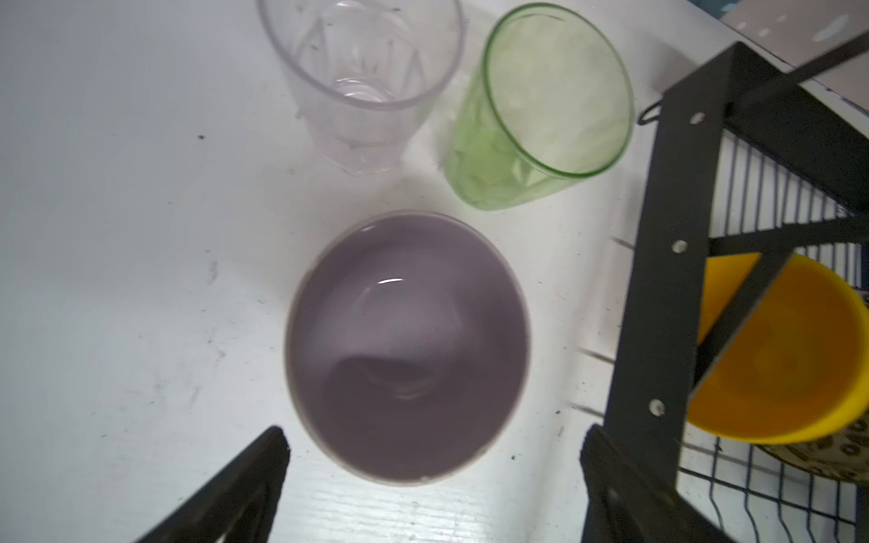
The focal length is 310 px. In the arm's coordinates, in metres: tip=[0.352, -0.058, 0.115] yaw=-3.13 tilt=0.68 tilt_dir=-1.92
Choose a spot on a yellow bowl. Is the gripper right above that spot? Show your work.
Yellow bowl: at (785, 387)
Going straight down, the gripper lands at: (387, 384)
Gap right in the image ~ 0.212 m
Gap up in the image ~ -0.001 m
Image right, in the arm's axes = (cos(yaw), sin(yaw)) = (cos(-3.13), sin(-3.13)) = (-1.000, -0.012)
Image up, in the arm's axes = (-sin(yaw), cos(yaw)) = (0.012, -1.000)
Move = gap right * image right + gap up * image up = 0.212 * (-1.000, -0.012) + (-0.001) * (0.012, -1.000) = (-0.212, -0.002) m
Goal = tip + move = (0.352, -0.058) + (-0.212, -0.002) = (0.140, -0.060) m
Length of the move = sqrt((-0.212)**2 + (-0.002)**2) = 0.212 m
Lined up (within 0.02 m)? 0.212 >= 0.02, so no
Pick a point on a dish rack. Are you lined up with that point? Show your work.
Dish rack: at (758, 183)
Going straight down, the gripper lands at: (387, 384)
Gap right in the image ~ 0.351 m
Gap up in the image ~ 0.153 m
Image right, in the arm's axes = (cos(yaw), sin(yaw)) = (cos(-3.13), sin(-3.13)) = (-1.000, -0.012)
Image up, in the arm's axes = (-sin(yaw), cos(yaw)) = (0.012, -1.000)
Move = gap right * image right + gap up * image up = 0.351 * (-1.000, -0.012) + 0.153 * (0.012, -1.000) = (-0.349, -0.157) m
Goal = tip + move = (0.352, -0.058) + (-0.349, -0.157) = (0.003, -0.215) m
Length of the move = sqrt((-0.349)**2 + (-0.157)**2) = 0.383 m
Lined up (within 0.02 m)? 0.383 >= 0.02, so no
